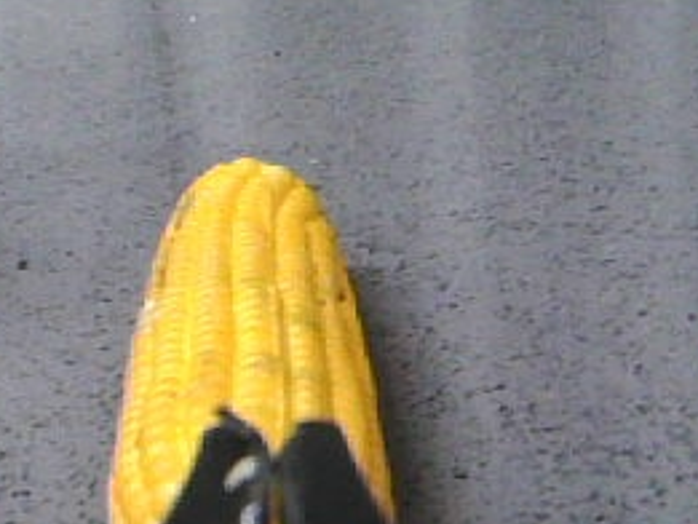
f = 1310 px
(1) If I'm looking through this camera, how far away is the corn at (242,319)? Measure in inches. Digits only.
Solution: 9.9
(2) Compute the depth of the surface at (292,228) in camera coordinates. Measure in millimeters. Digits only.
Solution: 299
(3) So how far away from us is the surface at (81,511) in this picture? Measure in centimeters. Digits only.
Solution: 28.3
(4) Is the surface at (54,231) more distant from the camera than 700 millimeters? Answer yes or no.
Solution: No.
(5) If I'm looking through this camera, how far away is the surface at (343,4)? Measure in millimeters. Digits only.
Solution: 625
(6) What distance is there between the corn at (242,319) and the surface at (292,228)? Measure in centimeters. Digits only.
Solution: 5.2
